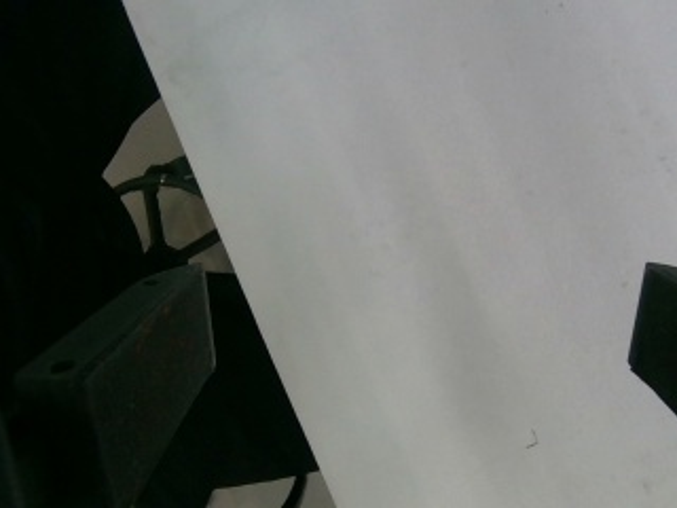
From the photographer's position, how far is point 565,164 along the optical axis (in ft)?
0.644

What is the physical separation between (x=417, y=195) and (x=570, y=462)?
5.60 inches

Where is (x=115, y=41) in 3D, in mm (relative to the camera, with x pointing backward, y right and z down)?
(-405, -188, -180)

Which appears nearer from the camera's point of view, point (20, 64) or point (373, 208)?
point (373, 208)

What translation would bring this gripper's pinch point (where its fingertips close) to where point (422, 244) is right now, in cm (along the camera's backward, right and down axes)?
(-10.0, 2.0, -1.1)

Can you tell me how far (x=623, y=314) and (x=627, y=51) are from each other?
0.116 metres

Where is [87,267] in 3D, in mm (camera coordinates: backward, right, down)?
(-383, -197, 11)

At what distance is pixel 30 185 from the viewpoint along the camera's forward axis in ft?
1.262

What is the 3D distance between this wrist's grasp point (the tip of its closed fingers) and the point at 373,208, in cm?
10.8

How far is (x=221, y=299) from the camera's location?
1.227 feet

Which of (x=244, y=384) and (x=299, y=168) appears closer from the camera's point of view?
(x=299, y=168)

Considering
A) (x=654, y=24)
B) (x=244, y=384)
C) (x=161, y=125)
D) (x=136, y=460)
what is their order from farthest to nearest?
(x=161, y=125)
(x=244, y=384)
(x=654, y=24)
(x=136, y=460)

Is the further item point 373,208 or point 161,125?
point 161,125

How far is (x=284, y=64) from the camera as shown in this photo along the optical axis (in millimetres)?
220

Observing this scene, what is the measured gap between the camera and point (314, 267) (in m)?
0.222

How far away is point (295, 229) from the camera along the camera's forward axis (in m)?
0.223

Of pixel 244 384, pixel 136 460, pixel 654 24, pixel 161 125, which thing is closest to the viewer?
pixel 136 460

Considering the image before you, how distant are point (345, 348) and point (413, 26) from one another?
0.153m

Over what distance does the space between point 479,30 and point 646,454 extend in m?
0.207

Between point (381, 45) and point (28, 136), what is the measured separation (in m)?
0.313

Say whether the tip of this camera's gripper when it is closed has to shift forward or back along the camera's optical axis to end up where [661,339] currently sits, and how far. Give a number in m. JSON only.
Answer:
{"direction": "back", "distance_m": 0.032}

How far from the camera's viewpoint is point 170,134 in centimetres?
93.7

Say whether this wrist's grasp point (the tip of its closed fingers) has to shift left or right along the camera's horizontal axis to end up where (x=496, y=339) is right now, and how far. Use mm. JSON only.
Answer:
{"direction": "right", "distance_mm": 54}

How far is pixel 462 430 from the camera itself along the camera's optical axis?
0.695ft

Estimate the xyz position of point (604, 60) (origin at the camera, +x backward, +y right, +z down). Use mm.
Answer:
(-191, 117, -85)

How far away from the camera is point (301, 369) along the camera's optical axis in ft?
0.741

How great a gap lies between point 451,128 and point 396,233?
0.179 ft
